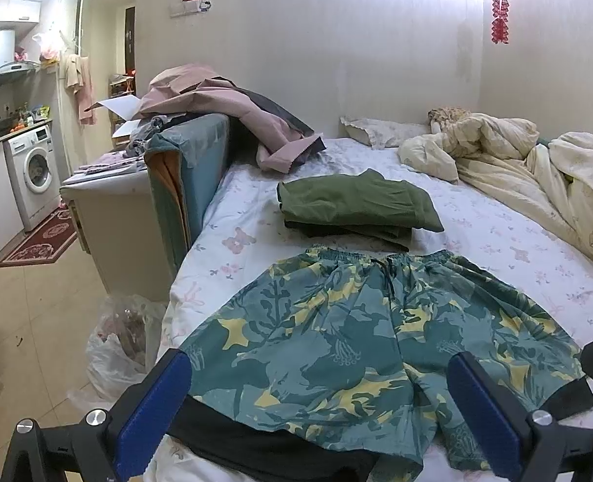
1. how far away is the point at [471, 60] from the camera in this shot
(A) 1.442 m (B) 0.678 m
A
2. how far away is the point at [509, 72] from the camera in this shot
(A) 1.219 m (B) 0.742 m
A
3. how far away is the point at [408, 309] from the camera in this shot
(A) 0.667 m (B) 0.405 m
B
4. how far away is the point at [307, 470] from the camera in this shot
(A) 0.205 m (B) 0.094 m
A
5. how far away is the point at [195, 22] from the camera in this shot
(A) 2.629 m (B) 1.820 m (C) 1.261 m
C
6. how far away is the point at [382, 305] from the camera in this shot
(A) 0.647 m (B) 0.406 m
B
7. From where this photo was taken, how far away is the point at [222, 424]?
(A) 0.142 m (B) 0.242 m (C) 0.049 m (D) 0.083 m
B
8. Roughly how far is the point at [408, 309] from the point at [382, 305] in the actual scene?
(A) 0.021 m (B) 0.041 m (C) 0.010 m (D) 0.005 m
B
